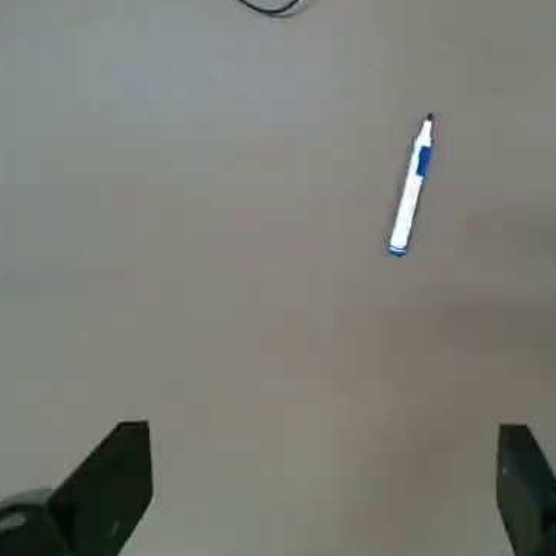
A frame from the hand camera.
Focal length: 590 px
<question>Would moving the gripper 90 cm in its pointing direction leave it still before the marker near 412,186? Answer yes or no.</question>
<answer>no</answer>
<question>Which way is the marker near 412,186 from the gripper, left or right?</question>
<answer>right</answer>
